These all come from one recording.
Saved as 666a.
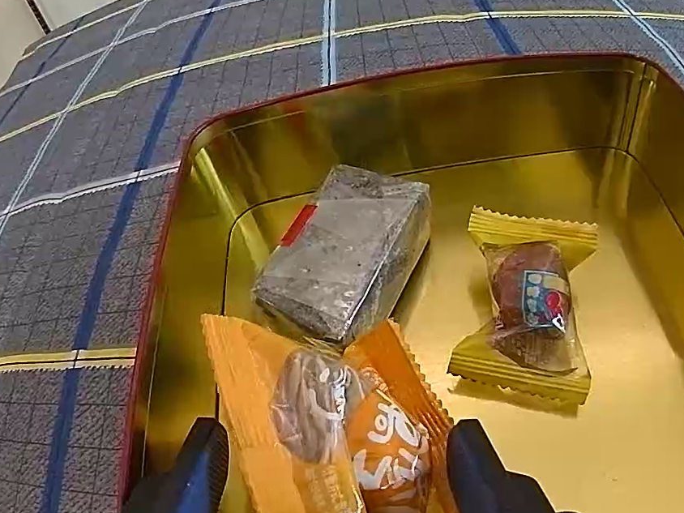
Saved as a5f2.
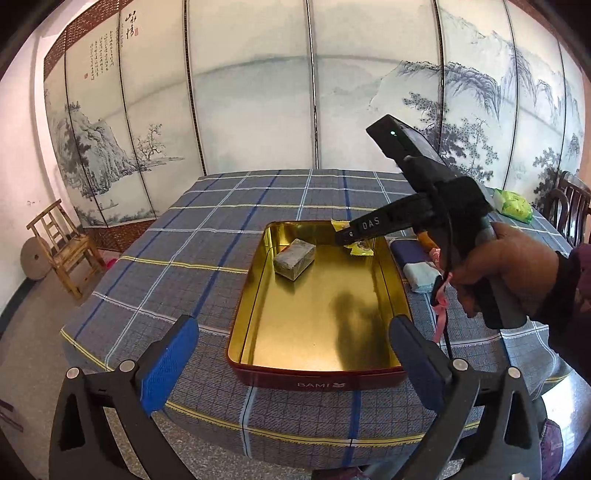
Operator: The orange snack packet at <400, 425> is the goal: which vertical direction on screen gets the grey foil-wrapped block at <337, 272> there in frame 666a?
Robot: down
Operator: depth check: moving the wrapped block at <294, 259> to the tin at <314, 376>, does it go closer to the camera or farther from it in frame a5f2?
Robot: closer
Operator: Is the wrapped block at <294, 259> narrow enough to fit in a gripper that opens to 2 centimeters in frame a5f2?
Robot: no
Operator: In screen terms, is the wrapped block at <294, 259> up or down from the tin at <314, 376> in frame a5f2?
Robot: up
